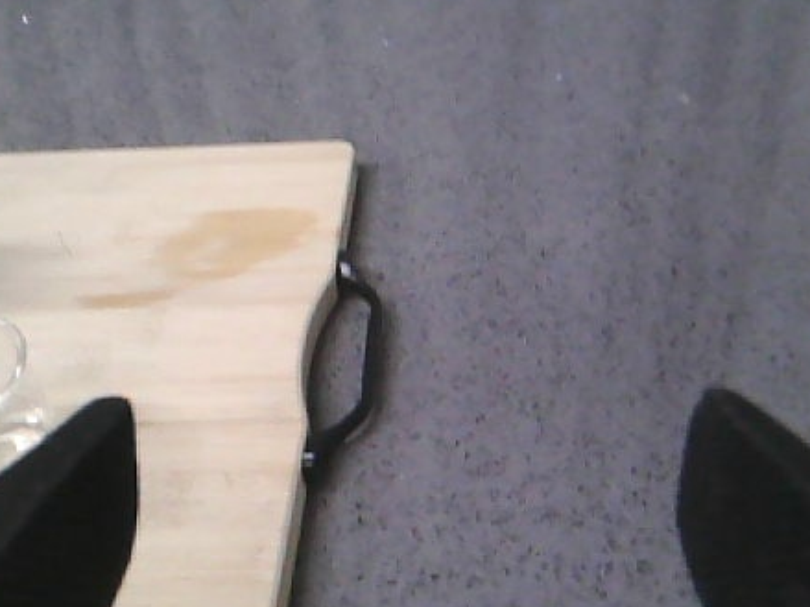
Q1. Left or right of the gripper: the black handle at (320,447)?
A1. In the photo, the black handle at (320,447) is found to the left of the gripper.

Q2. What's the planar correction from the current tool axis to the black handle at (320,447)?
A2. To center the black handle at (320,447) on the tool axis, the gripper moves 0.035 m to the left and 0.118 m down.

